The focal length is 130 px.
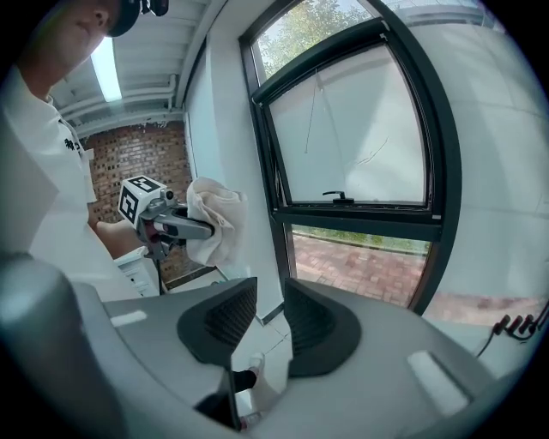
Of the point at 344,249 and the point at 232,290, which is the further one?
the point at 344,249

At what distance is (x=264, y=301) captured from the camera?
90.3 cm

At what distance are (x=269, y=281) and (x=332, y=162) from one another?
0.898 meters

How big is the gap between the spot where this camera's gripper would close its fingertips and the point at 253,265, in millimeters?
771

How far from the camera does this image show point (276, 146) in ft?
2.507

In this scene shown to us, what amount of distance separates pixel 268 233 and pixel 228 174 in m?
0.457

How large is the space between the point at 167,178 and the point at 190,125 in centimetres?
70.8

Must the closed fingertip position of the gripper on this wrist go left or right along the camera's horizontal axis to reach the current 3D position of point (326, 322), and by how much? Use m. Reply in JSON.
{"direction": "right", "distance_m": 0.038}

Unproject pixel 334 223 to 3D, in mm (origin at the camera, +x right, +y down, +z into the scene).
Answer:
(282, 33, 554)

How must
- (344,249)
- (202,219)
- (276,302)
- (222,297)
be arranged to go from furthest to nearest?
(344,249) > (276,302) > (202,219) > (222,297)

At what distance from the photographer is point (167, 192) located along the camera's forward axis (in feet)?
0.703

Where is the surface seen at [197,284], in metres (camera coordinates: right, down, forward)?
(-1.016, 0.926, 1.497)

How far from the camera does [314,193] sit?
28.85 inches

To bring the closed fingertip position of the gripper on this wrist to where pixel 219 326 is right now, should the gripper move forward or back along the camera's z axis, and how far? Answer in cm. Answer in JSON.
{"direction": "back", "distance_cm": 4.4}

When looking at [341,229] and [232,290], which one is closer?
[232,290]

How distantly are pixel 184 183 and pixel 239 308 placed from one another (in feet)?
6.146

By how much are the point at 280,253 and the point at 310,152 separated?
27.86 inches

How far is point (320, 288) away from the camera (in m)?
0.084

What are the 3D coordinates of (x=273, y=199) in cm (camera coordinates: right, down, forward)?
(0.3, -10.6, 81.2)

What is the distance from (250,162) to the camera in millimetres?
751

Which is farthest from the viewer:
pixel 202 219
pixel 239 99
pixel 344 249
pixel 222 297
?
pixel 344 249

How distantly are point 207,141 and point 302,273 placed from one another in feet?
5.590

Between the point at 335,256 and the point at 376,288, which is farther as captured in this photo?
the point at 335,256

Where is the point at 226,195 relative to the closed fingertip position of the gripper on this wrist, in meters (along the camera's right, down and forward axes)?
(-0.067, -0.085, 0.090)

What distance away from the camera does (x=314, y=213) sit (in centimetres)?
63.3

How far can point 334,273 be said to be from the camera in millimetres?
1447

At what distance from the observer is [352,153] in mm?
512
